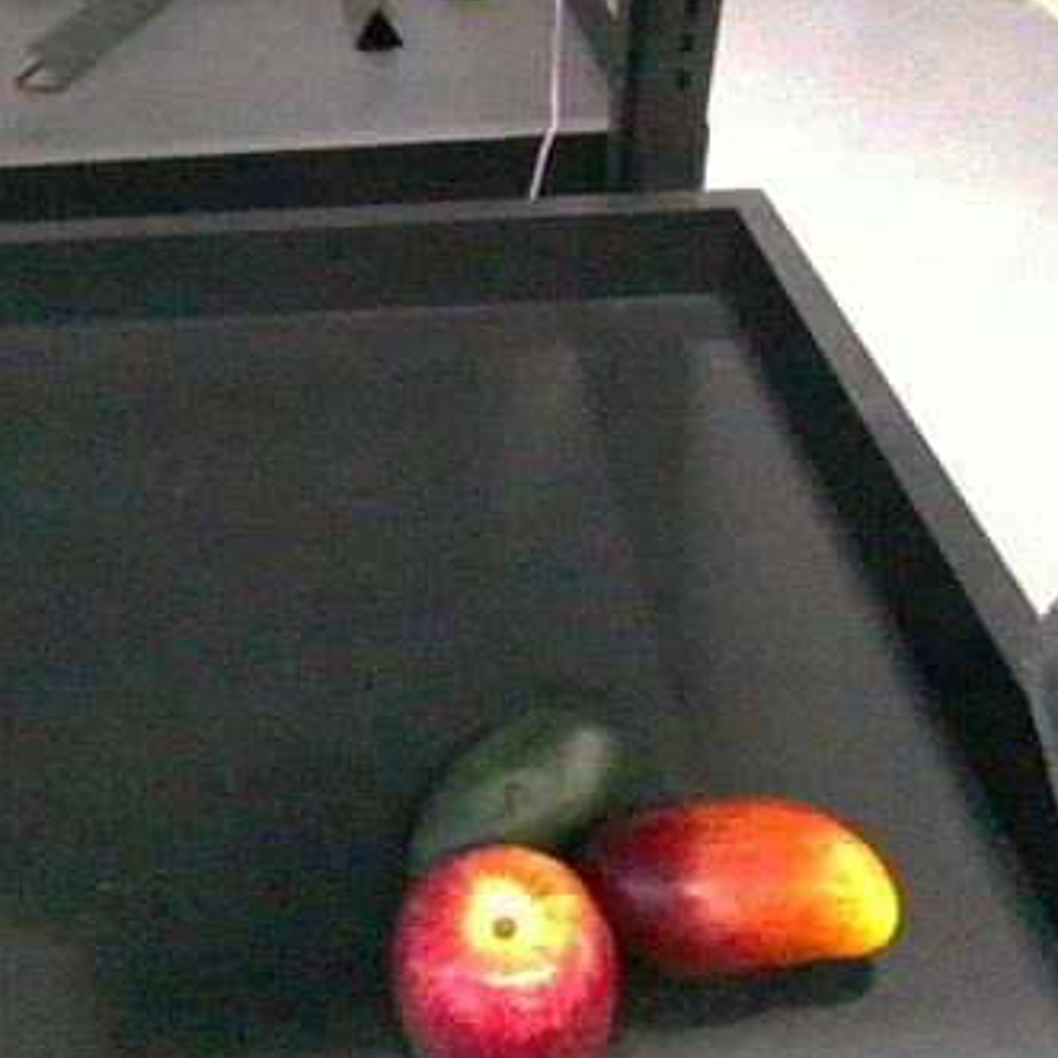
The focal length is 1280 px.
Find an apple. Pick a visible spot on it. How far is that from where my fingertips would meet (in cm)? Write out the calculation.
Where the fingertips would meet: at (503, 633), depth ≈ 10.0 cm
Apple: at (503, 966), depth ≈ 42.4 cm
Ahead = object depth − fingertip depth = 42.4 − 10.0 = 32.4 cm
Right of the fingertips ≈ 2.6 cm
Down from the fingertips ≈ 18.5 cm
Straight-line distance = √(ahead² + right² + down²) = √(32.4² + 2.6² + 18.5²) = 37.4 cm
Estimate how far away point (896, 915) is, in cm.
47.2
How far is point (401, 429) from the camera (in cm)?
77.4
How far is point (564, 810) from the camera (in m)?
0.502
